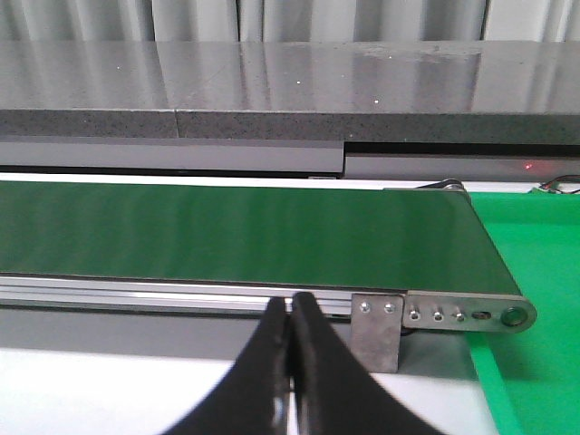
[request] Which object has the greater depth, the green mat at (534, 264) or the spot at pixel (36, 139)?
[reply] The spot at pixel (36, 139) lies farther out.
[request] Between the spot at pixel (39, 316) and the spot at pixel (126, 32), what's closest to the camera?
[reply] It's the spot at pixel (39, 316).
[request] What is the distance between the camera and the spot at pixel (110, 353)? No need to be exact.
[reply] About 34 cm.
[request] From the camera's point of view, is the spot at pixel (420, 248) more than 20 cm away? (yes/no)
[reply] yes
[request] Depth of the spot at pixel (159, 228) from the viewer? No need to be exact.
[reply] 36 cm.
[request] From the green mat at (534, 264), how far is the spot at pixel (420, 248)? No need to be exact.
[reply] Close to 16 cm.
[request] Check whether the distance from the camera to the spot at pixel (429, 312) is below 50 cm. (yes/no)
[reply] yes
